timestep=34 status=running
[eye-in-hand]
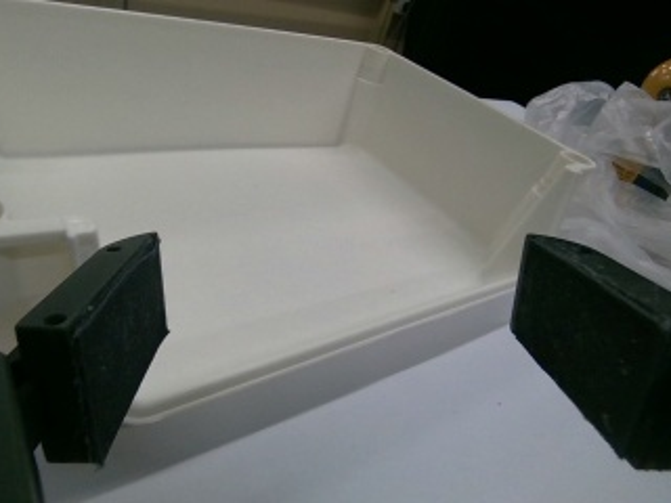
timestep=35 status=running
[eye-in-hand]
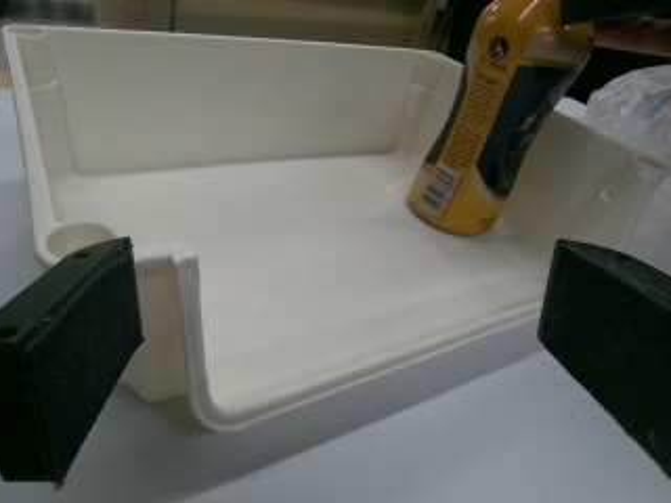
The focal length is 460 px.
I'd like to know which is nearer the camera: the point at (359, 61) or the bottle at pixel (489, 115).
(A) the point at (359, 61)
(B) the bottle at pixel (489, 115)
B

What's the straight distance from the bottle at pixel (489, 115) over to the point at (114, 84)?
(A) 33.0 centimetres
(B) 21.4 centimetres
B

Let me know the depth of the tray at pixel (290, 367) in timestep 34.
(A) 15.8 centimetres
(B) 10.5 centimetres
A

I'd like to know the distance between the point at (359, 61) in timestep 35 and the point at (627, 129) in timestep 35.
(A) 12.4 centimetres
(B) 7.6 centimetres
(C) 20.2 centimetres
C

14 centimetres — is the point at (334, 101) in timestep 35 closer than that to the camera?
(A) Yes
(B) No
B

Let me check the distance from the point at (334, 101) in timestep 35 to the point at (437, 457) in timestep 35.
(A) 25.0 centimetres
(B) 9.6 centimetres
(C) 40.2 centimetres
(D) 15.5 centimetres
A

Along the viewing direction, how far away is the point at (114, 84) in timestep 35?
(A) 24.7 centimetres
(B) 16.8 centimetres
A

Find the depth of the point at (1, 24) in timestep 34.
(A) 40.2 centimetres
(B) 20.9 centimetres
B

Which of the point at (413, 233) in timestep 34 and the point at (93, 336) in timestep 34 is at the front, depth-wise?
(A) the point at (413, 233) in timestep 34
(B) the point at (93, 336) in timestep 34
B

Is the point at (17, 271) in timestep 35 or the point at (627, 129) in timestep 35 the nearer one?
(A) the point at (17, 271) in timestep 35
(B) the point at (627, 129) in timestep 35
A

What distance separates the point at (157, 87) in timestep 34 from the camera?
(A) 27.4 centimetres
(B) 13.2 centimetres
A

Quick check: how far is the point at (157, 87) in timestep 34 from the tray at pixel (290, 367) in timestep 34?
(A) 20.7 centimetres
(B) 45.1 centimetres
A

